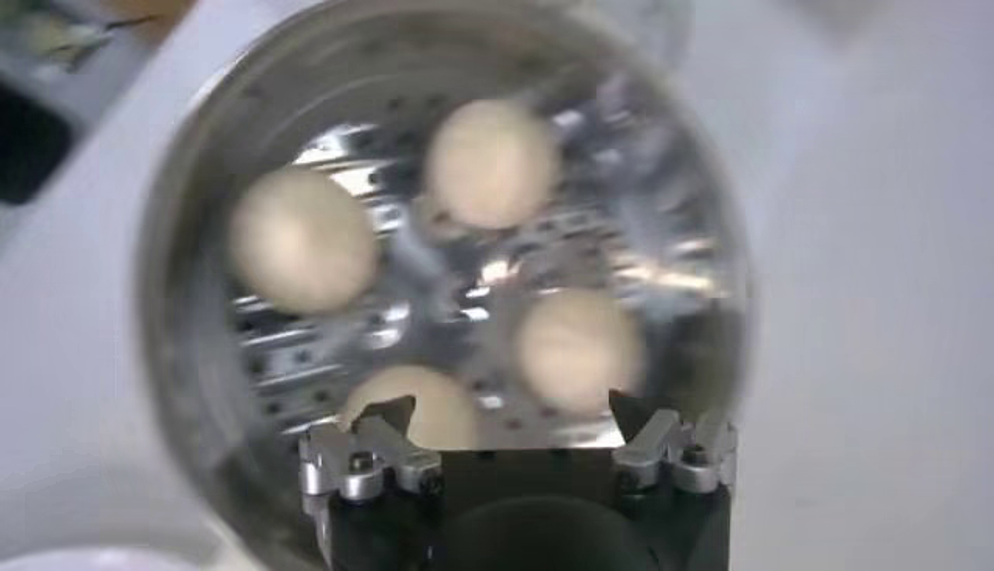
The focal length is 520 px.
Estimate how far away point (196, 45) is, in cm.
41.5
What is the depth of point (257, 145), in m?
0.274
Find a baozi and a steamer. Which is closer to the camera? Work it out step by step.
Baozi: pixel (493, 162), depth ≈ 28.4 cm
Steamer: pixel (171, 233), depth ≈ 21.4 cm
Depths: 21.4 < 28.4
Answer: steamer
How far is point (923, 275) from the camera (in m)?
0.409
